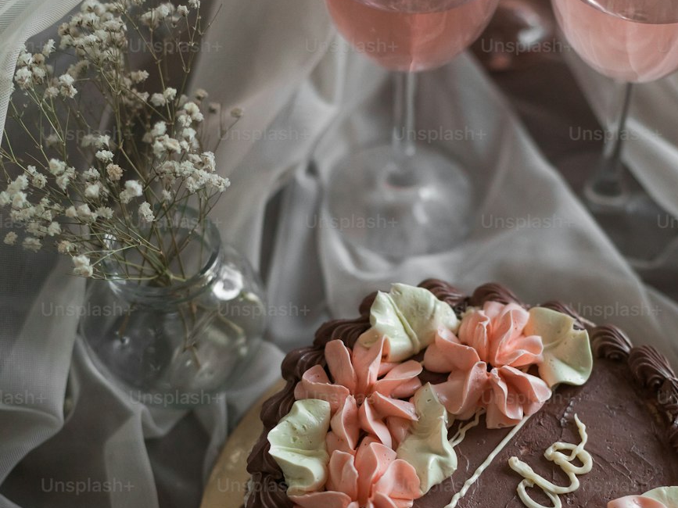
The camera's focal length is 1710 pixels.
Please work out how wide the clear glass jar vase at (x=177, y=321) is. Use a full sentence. The clear glass jar vase at (x=177, y=321) has a width of 7.7 cm.
